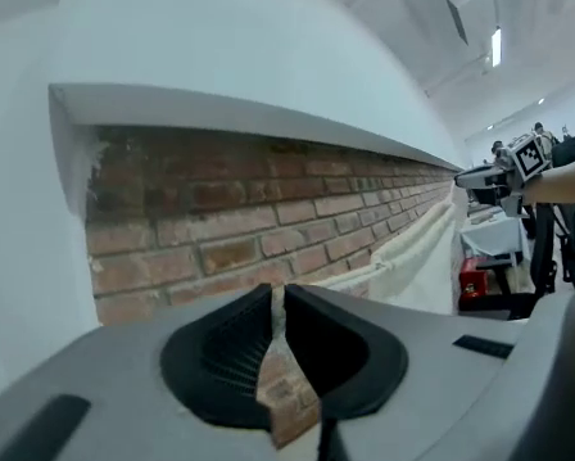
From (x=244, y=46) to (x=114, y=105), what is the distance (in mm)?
270

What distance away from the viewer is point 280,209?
0.45m

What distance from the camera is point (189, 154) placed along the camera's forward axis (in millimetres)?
340

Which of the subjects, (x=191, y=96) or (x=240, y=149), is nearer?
(x=191, y=96)

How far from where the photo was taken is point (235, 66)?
0.821 ft

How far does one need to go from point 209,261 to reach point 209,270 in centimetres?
1.6

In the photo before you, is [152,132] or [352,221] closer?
[152,132]

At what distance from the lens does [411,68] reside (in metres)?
2.07

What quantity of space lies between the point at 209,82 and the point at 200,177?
0.602 ft

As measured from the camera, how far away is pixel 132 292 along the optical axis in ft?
0.86

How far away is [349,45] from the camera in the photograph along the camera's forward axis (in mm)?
661

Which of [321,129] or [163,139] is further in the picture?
[321,129]

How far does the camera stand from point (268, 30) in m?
0.32

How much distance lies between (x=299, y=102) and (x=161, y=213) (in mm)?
342

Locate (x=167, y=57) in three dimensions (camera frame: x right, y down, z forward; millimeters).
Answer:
(-177, -246, 180)

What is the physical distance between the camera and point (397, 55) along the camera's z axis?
1.80 meters

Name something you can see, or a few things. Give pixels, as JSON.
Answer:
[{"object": "bag", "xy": [430, 248]}, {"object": "thin cream drawstring", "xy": [276, 312]}]

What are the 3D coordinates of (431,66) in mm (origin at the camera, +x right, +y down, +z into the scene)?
(2435, -2495, 2014)
